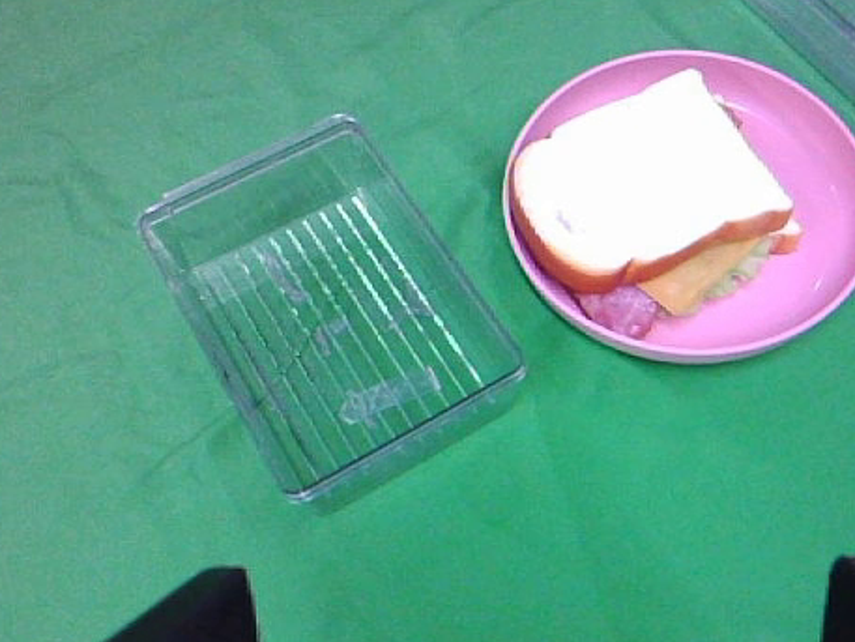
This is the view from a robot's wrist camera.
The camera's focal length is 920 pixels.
**The plate located at (796,133) is where the bread has to end up. Which way does it move, left or right?**
right

**Is the bread narrow enough to fit in the gripper, which opens to 10 inches?**
yes

